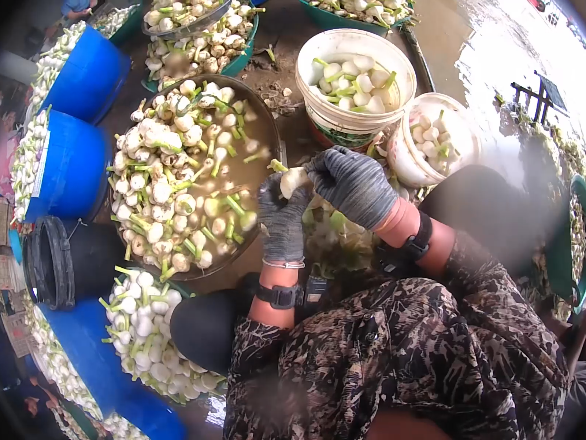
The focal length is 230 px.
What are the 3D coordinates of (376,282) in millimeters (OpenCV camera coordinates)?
(144, 107, 359)

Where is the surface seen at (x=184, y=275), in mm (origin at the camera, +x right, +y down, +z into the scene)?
(-312, 158, 580)

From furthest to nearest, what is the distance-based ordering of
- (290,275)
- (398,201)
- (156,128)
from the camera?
1. (156,128)
2. (290,275)
3. (398,201)

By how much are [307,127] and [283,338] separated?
0.65 m

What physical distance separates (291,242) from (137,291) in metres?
0.57

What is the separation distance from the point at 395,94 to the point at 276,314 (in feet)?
2.04

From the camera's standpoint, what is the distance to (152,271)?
2.033 feet

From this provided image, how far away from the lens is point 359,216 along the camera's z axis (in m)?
0.28

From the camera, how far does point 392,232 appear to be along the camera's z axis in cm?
27.4

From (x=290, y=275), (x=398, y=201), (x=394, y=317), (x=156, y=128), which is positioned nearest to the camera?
(x=394, y=317)

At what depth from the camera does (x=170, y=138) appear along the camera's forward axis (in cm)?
48.4

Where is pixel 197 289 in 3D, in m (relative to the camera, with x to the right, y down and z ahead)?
(-0.365, 0.264, 0.778)

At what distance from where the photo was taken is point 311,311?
34.3 cm

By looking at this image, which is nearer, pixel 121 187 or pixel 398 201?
pixel 398 201

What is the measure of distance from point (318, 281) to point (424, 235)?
0.562ft

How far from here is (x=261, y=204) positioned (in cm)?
33.3

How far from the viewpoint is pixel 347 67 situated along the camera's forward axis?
0.52m

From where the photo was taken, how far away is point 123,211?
0.54 metres

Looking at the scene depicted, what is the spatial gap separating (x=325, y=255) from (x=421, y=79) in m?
0.82

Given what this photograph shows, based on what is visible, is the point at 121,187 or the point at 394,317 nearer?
the point at 394,317

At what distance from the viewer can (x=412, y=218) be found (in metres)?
0.27

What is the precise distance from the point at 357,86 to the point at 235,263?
0.71 meters

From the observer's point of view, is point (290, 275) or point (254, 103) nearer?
point (290, 275)
